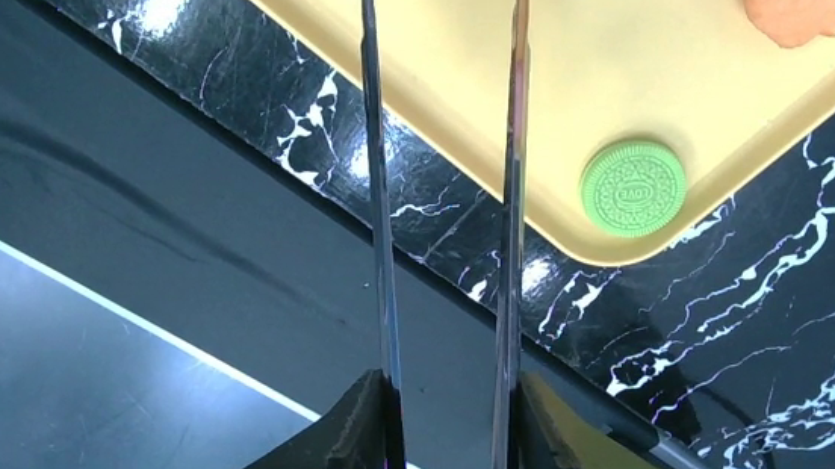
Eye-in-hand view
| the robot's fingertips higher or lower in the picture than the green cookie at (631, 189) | lower |
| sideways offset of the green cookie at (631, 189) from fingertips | 7.8 centimeters to the right |
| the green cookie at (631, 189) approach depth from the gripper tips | 12.4 centimeters |
